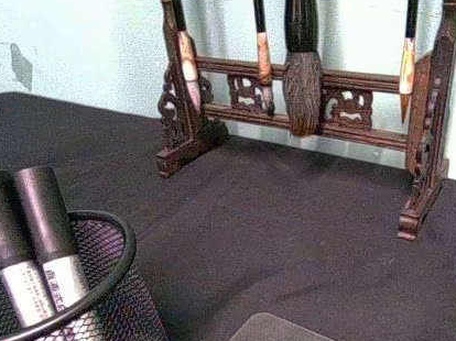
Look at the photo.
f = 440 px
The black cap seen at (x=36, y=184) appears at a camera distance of 8 inches.
